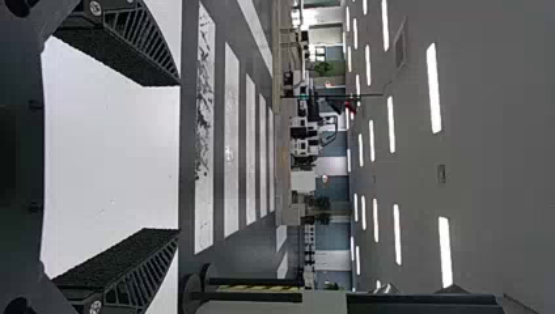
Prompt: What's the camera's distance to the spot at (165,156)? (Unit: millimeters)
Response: approx. 559 millimeters

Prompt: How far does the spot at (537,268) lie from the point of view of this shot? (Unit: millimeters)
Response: approx. 2178 millimeters

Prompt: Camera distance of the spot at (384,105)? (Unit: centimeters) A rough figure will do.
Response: approx. 702 centimeters

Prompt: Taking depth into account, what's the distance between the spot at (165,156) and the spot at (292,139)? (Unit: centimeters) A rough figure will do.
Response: approx. 896 centimeters

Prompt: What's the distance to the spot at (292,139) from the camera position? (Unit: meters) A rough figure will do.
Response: approx. 9.48 meters

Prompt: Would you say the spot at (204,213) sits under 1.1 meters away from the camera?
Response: no

